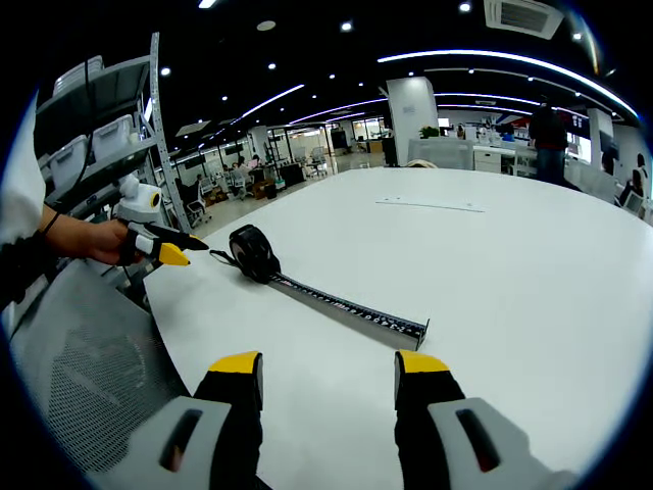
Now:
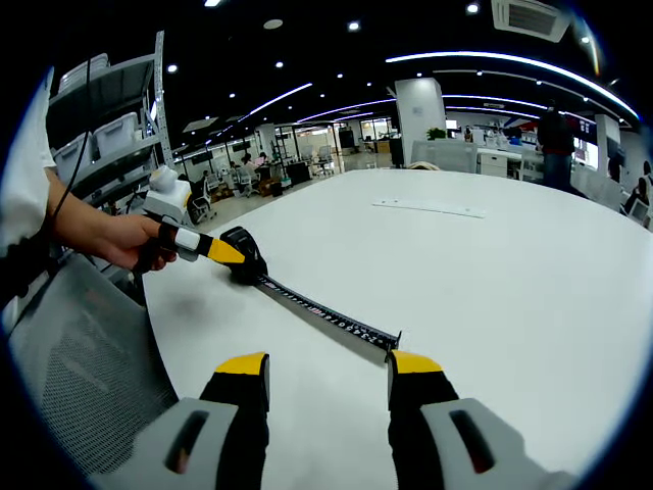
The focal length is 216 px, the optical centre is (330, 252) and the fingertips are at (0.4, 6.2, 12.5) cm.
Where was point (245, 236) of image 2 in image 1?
[257, 234]
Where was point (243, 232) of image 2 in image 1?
[254, 230]
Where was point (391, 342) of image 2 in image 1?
[420, 330]
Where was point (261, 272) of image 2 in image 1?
[274, 270]
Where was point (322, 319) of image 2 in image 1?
[347, 313]
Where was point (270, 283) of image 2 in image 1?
[286, 281]
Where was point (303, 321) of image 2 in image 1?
[325, 316]
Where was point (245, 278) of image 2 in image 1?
[257, 277]
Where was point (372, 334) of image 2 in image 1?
[401, 324]
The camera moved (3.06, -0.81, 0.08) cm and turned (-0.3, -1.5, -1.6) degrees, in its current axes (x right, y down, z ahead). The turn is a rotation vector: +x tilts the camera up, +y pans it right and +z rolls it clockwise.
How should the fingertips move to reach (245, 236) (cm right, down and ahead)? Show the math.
Match in image 1: (257, 234)
Lens distortion: too large to triangulate
Estimated depth ~ 32.3 cm
Right of the camera ~ -13.4 cm
Down from the camera ~ -2.6 cm
From the fingertips = (right, down, depth) - fingertips = (-13.4, -2.6, 32.3) - (0.4, 6.2, 12.5) = (-13.8, -8.8, 19.8) cm
Between the fingers? no
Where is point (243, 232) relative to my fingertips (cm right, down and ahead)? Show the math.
Match in image 1: (254, 230)
Lens distortion: too large to triangulate
Estimated depth ~ 32.6 cm
Right of the camera ~ -13.9 cm
Down from the camera ~ -3.3 cm
From the fingertips = (right, down, depth) - fingertips = (-13.9, -3.3, 32.6) - (0.4, 6.2, 12.5) = (-14.3, -9.5, 20.1) cm
Between the fingers? no
